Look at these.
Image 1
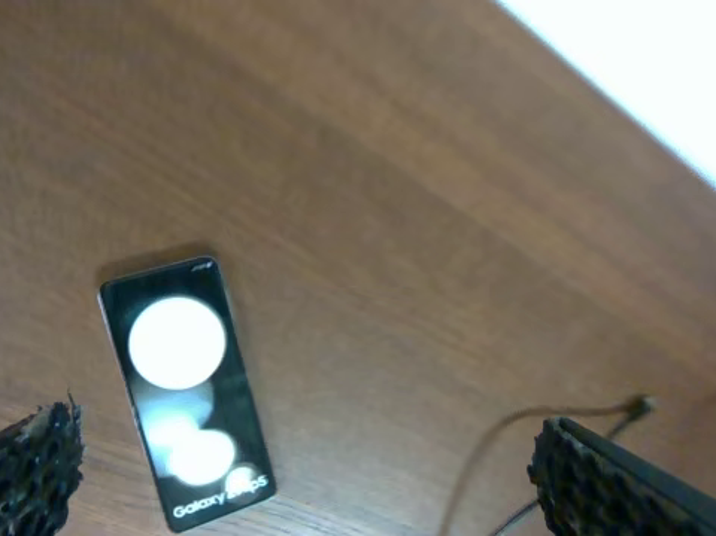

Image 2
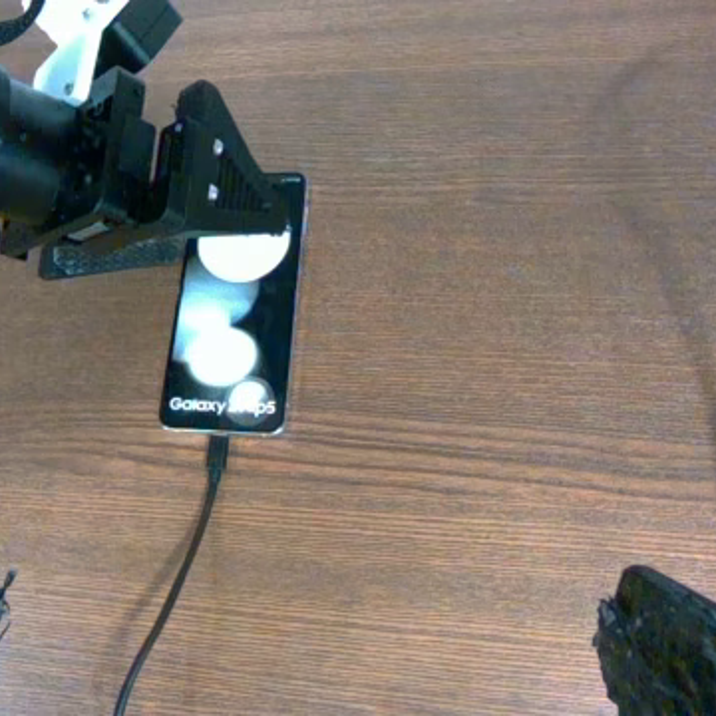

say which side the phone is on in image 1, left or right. left
